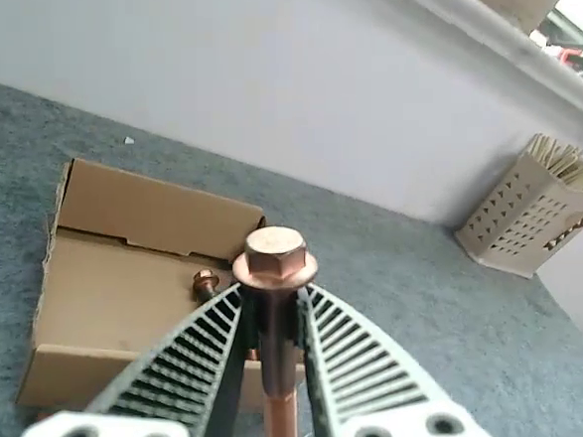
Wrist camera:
How much distance separates the camera from the surface at (208, 246)?
[A] 219 mm
[B] 132 mm
[C] 365 mm
[C] 365 mm
camera to the surface at (129, 388) distance pls
[A] 86 mm
[B] 52 mm
[C] 143 mm
[D] 237 mm
[A] 86 mm
Please compute the straight-line distance between the surface at (352, 264) and the surface at (49, 428).
[A] 751 mm
[B] 425 mm
[B] 425 mm
is the surface at (443, 125) nearer to camera compared to the surface at (49, 428)
[A] No
[B] Yes
[A] No
How far is the surface at (122, 319) away from the surface at (129, 388)?
[A] 114 mm
[B] 223 mm
[B] 223 mm
Check which of the surface at (122, 319) and the surface at (545, 210) is farther from the camera.
[A] the surface at (122, 319)
[B] the surface at (545, 210)
[B] the surface at (545, 210)
